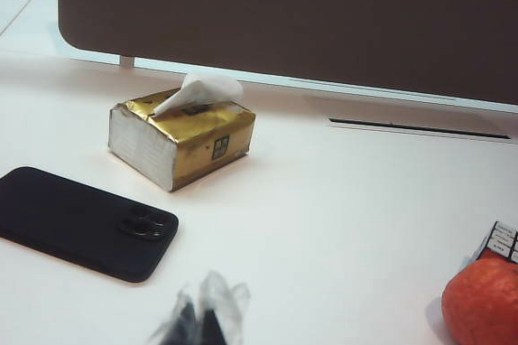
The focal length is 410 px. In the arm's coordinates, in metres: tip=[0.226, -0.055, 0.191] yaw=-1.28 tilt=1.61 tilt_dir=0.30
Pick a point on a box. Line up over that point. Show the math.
Box: pixel (181, 139)
Where the gripper would land: below the image
Offset right in the image: about -0.031 m
Offset up in the image: about 0.288 m
Image right, in the arm's axes = (cos(yaw), sin(yaw)) = (cos(-1.28), sin(-1.28)) = (0.287, -0.958)
Image up, in the arm's axes = (-sin(yaw), cos(yaw)) = (0.958, 0.287)
Move = offset right * image right + offset up * image up = -0.031 * (0.287, -0.958) + 0.288 * (0.958, 0.287) = (0.267, 0.112) m
Target = tip + move = (0.226, -0.055) + (0.267, 0.112) = (0.493, 0.057) m
Distance to move = sqrt(0.267^2 + 0.112^2) = 0.290 m
Lined up to begin with (within 0.02 m)? 0.290 >= 0.02, so no
